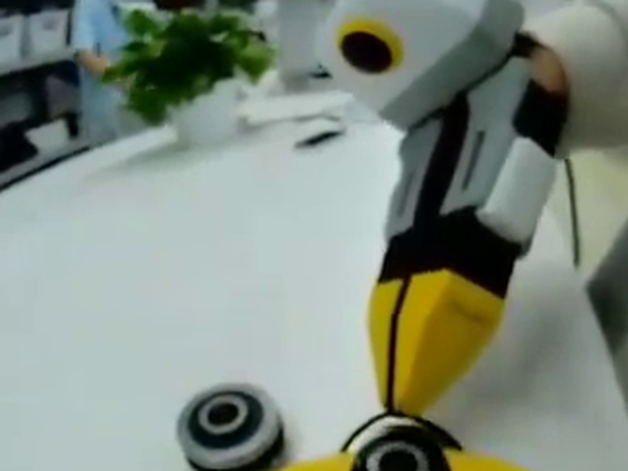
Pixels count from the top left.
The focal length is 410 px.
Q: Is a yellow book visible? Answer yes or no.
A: No.
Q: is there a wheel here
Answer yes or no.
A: Yes.
